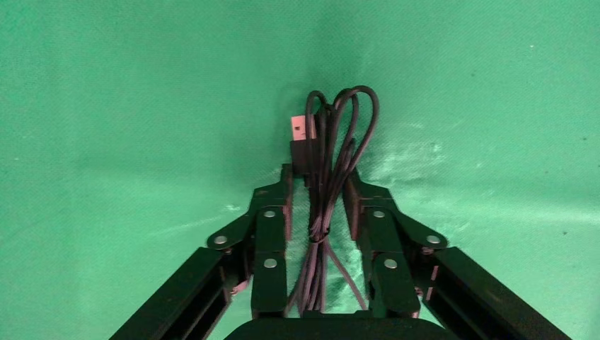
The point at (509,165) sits 17.7 centimetres from the camera.
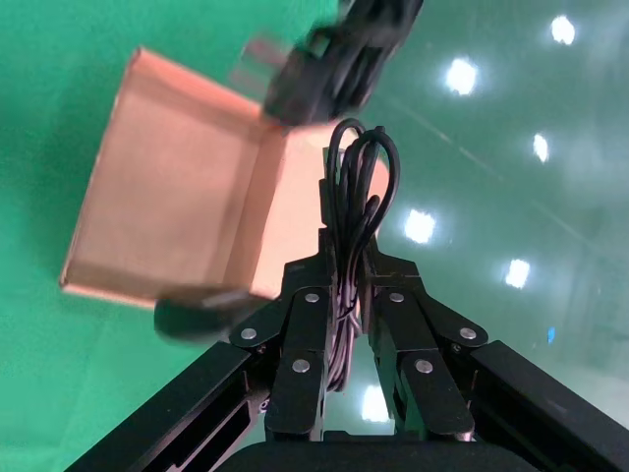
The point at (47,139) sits 39.7 centimetres from the camera.
